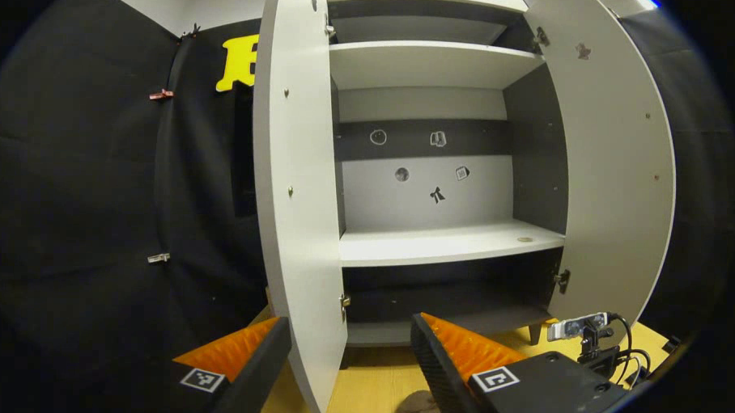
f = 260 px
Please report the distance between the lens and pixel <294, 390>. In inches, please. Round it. approx. 16 in
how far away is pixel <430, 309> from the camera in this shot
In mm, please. approx. 551 mm
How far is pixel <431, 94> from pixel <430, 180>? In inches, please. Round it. approx. 11 in
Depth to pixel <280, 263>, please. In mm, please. approx. 181 mm
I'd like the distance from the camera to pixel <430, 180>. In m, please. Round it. approx. 0.70 m
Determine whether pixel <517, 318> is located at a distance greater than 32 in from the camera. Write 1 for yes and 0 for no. 0
